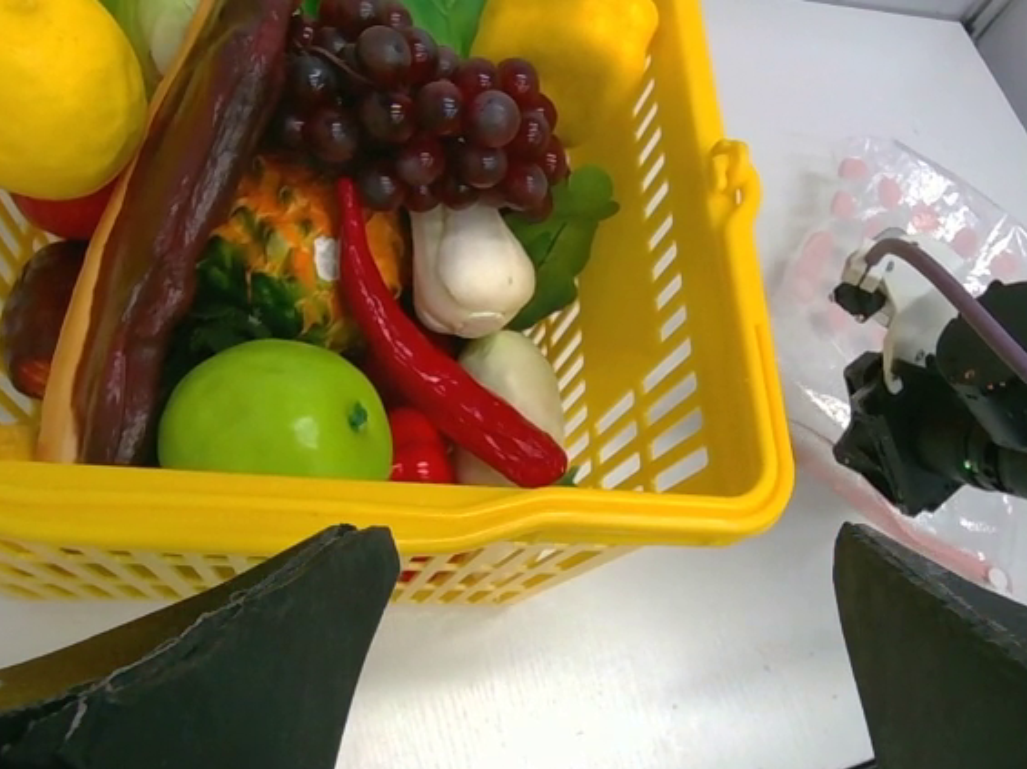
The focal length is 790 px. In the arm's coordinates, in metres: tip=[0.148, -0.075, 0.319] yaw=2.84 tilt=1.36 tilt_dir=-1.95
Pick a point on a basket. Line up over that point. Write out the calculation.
Basket: pixel (57, 531)
Spot straight below the gripper: (411, 730)
Error right in the picture ≈ -0.112 m
Error up in the picture ≈ 0.013 m
Picture right, in the arm's axes = (cos(yaw), sin(yaw)) = (cos(2.84), sin(2.84)) = (-0.955, 0.297)
Picture up, in the arm's axes = (-sin(yaw), cos(yaw)) = (-0.297, -0.955)
Move = error right × picture right + error up × picture up = -0.112 × (-0.955, 0.297) + 0.013 × (-0.297, -0.955) = (0.103, -0.046) m
New position = tip + move = (0.148, -0.075) + (0.103, -0.046) = (0.251, -0.121) m
Length of the move = √(0.103² + (-0.046)²) = 0.113 m
Lined up to begin with (within 0.02 m)? 0.113 ≥ 0.02, so no
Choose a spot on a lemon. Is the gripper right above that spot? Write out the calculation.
Lemon: pixel (13, 71)
Spot straight below the gripper: (411, 730)
Error right in the picture ≈ -0.178 m
Error up in the picture ≈ 0.178 m
Picture right, in the arm's axes = (cos(yaw), sin(yaw)) = (cos(2.84), sin(2.84)) = (-0.955, 0.297)
Picture up, in the arm's axes = (-sin(yaw), cos(yaw)) = (-0.297, -0.955)
Move = error right × picture right + error up × picture up = -0.178 × (-0.955, 0.297) + 0.178 × (-0.297, -0.955) = (0.117, -0.223) m
New position = tip + move = (0.148, -0.075) + (0.117, -0.223) = (0.265, -0.298) m
Length of the move = √(0.117² + (-0.223)²) = 0.252 m
Lined up (within 0.02 m)? 0.252 ≥ 0.02, so no
